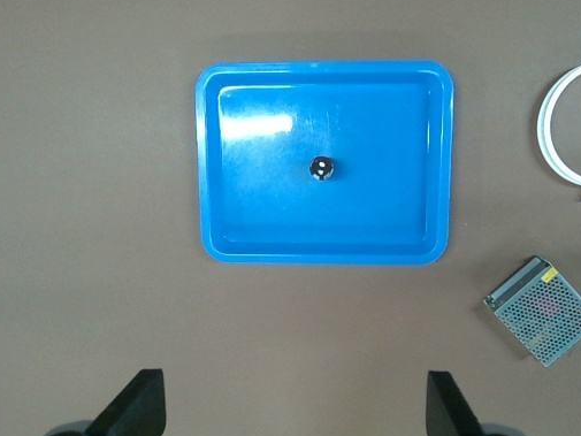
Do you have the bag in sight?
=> No
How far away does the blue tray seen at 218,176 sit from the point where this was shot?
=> The blue tray seen at 218,176 sits about 0.628 m away.
